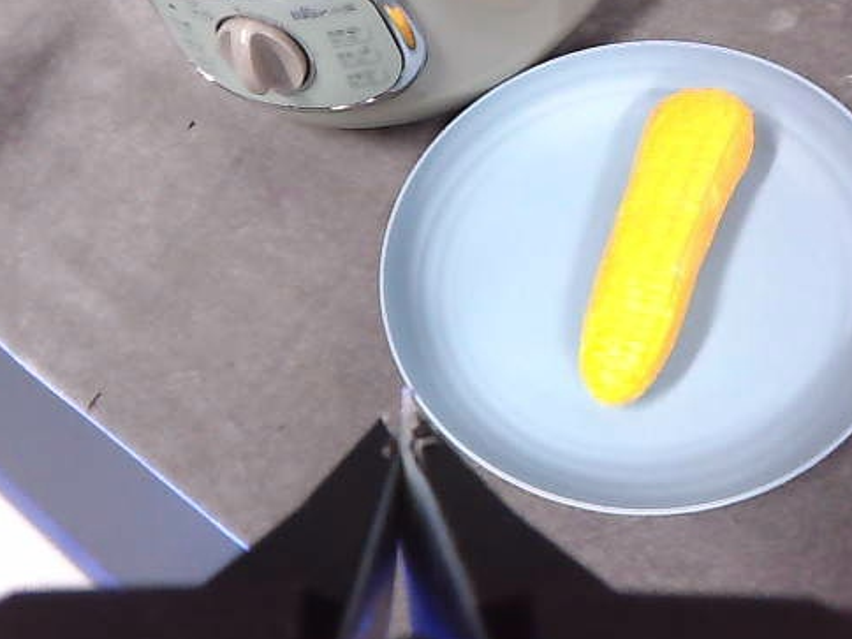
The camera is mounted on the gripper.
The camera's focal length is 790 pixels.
What would a ruler say the corn is, lengthwise?
A ruler laid along the corn would read about 0.128 m.
how wide the corn is?
The width of the corn is 0.033 m.
